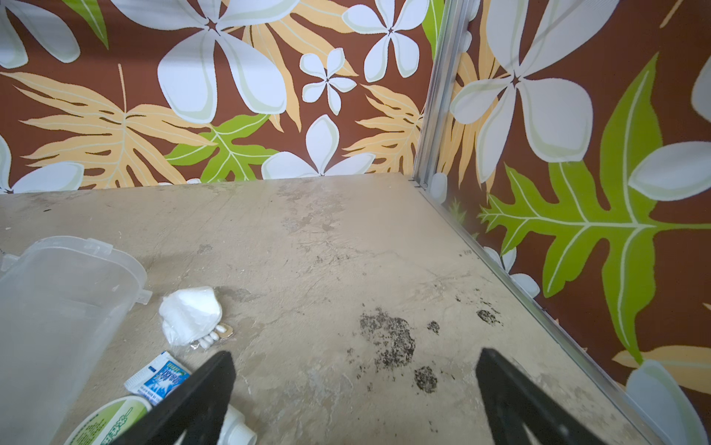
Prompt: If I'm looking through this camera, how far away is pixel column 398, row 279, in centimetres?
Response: around 28.6cm

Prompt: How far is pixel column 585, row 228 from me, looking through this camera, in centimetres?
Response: around 26.8cm

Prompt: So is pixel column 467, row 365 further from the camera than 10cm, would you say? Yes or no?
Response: yes

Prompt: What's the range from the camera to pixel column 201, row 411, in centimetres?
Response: around 7.7cm

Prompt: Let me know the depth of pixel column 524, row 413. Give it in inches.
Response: around 2.8in

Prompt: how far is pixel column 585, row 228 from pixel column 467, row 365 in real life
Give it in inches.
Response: around 7.6in

